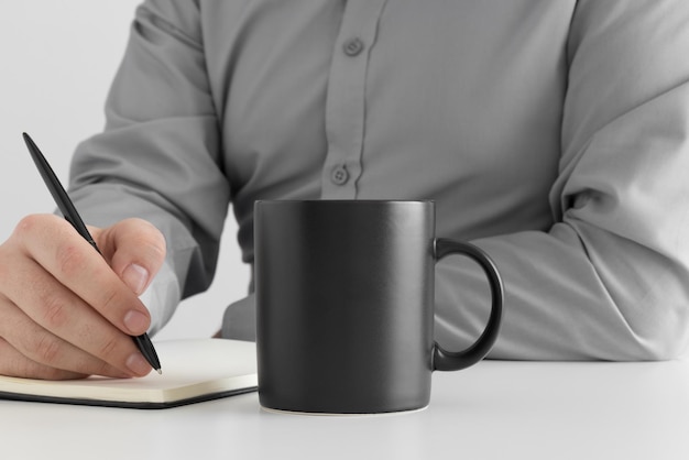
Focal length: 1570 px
Is the gap between the camera and the black pen smaller than 0.3 metres? no
1.3 metres: is the black mug farther than that from the camera? no
Depth estimate for the mug rim, please. Give it in m. It's about 0.70 metres away.
Calculate the distance from the mug rim at x=342, y=200 to the black pen at x=83, y=230. Give it in m. My estimate is 0.16 metres.
Could you estimate how far the spot at pixel x=687, y=241 is from the camera, in m? Estimated at 0.98 metres.
What is the Euclidean distance between the spot at pixel x=271, y=307 and the black mug at x=353, y=306, in m? Approximately 0.04 metres.
Check which of the spot at pixel x=651, y=98 and the spot at pixel x=263, y=267 is farther from the camera. The more distant is the spot at pixel x=651, y=98.
What depth does the camera see the spot at pixel x=271, y=307 at, in m? The camera is 0.72 metres from the spot at pixel x=271, y=307.
